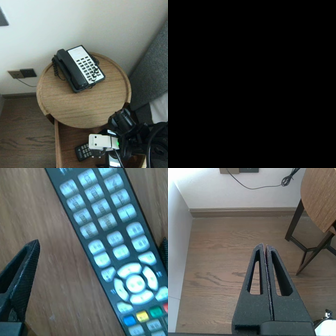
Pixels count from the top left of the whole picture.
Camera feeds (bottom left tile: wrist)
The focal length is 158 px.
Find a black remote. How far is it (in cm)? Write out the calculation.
Location: (112, 241)
Endpoints: (89, 261), (150, 232)
Size in pixels = sqrt((150 - 89)^2 + (261 - 232)^2) = 68 px
Real size: about 4.8 cm
Depth = focal length * real size / size in pixels = 158 * 4.8 / 68 = 11.2 cm
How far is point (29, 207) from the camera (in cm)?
14.1
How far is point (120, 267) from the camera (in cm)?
11.6
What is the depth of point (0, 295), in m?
0.067
